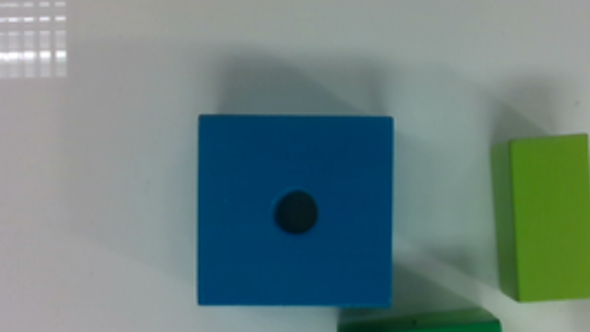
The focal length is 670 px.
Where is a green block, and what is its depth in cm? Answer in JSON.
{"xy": [542, 172], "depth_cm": 24.4}
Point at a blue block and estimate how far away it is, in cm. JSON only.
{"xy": [258, 159], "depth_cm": 24.1}
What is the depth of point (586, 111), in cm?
27.1
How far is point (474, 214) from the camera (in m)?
0.272
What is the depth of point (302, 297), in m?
0.242
